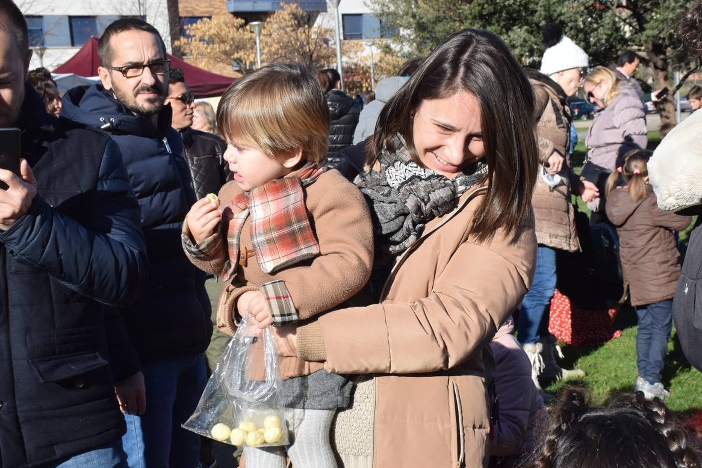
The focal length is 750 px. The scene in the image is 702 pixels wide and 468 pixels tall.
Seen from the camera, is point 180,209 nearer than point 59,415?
No

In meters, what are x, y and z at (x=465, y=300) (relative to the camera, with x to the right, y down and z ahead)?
(0.28, 0.16, 1.85)

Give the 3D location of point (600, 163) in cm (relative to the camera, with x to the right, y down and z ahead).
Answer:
(253, -72, 763)

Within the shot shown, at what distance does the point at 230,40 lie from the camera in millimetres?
29642

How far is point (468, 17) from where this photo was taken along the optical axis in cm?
1751

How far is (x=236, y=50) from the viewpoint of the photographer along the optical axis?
30.1 meters

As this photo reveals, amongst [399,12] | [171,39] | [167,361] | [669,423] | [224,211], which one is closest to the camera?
[669,423]

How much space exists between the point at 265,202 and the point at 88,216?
0.60 metres

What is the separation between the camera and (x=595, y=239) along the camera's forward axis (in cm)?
663

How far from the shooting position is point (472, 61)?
6.50 feet

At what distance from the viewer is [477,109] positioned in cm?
197

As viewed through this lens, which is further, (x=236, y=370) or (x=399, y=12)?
(x=399, y=12)

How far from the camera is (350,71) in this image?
31.9 m

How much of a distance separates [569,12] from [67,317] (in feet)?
52.6

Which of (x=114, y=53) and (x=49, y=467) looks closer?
(x=49, y=467)

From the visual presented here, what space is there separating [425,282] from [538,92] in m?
3.51

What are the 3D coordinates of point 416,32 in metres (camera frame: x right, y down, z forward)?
(1.81, -5.52, 20.53)

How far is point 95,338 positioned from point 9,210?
51 cm

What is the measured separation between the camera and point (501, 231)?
1.93 meters

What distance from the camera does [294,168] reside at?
212 cm

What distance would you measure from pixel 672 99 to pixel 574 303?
46.7 ft

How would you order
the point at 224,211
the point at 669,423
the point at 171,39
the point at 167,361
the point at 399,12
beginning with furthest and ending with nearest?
1. the point at 171,39
2. the point at 399,12
3. the point at 167,361
4. the point at 224,211
5. the point at 669,423

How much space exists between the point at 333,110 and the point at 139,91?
4990 mm
